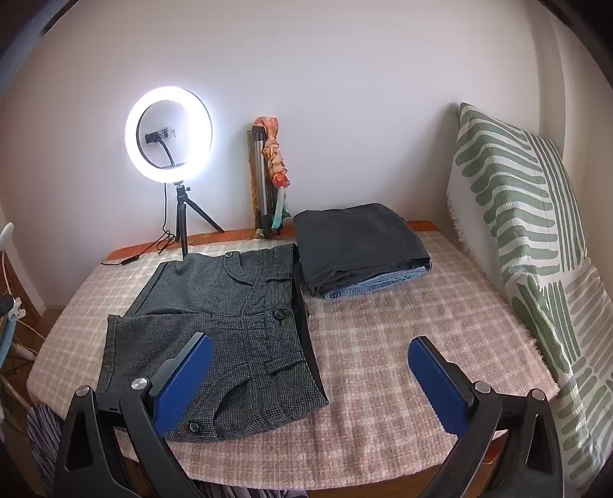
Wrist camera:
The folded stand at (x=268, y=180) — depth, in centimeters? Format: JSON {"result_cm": 57.0}
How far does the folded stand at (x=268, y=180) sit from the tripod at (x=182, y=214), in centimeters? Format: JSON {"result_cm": 25.6}
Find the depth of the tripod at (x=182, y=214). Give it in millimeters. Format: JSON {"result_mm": 572}
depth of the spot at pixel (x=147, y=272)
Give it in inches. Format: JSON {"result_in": 21.5}
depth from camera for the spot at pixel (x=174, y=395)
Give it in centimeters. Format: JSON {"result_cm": 6.7}
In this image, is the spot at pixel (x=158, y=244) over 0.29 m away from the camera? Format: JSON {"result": true}
